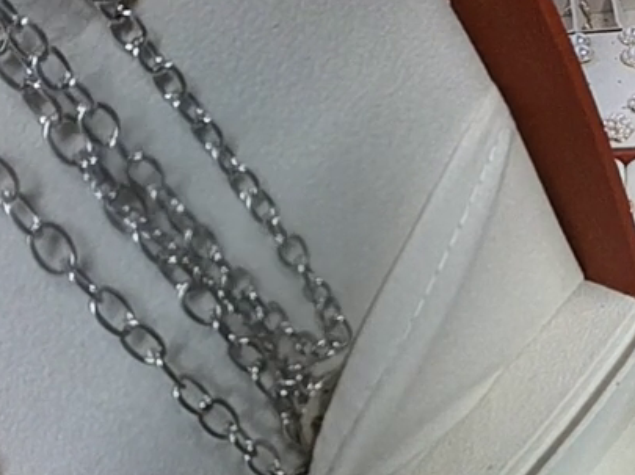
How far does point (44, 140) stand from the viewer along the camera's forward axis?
0.211 feet

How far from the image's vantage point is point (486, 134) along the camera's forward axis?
103 millimetres

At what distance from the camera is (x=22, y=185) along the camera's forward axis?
2.50 inches

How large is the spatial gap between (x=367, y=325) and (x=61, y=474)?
58mm

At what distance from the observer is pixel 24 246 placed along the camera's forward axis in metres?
0.065

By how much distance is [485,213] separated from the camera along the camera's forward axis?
0.104 m

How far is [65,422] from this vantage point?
7.1 cm

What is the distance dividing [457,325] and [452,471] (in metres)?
0.032

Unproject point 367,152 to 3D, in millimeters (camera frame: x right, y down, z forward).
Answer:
(9, -15, 92)

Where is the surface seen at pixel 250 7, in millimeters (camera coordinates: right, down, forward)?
(-10, -35, 76)

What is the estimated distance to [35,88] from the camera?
0.062m

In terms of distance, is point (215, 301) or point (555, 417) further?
point (555, 417)

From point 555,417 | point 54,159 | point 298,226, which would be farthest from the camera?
point 555,417

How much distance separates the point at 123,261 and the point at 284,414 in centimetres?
3.9

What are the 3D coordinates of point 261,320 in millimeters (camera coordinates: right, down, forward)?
(-9, 13, 85)

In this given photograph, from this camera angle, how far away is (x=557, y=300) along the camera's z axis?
0.396ft

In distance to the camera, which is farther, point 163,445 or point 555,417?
point 555,417

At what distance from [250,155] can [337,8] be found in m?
0.029

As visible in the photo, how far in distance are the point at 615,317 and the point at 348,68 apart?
0.089 meters

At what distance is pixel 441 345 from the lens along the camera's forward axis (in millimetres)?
102

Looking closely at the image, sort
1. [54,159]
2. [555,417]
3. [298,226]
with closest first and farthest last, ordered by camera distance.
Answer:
[54,159], [298,226], [555,417]

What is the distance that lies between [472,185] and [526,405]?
0.051m

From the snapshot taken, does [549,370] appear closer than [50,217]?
No
